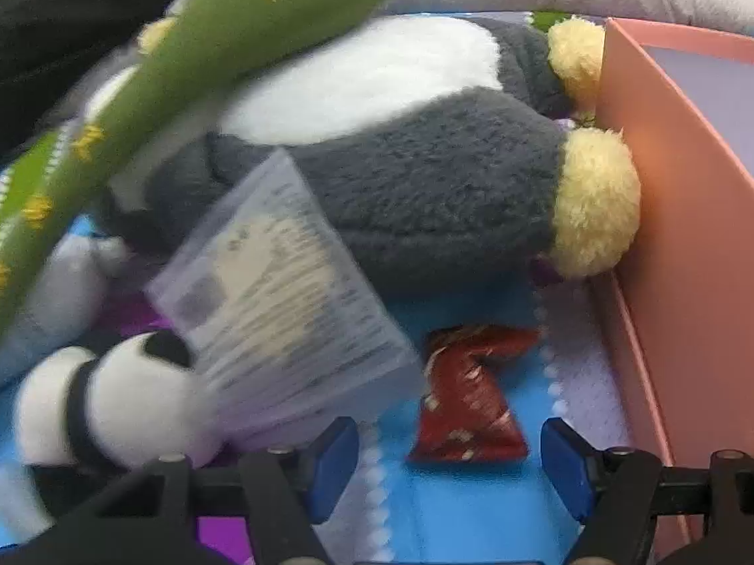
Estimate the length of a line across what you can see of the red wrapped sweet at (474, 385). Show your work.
Physical size ≈ 5.5 cm
Edges: (467, 463), (480, 325)
Size in the image = √((480 - 467)² + (463 - 325)²) = 139 px
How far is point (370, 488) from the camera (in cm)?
18.6
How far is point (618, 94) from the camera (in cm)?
18.6
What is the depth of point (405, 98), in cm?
17.0
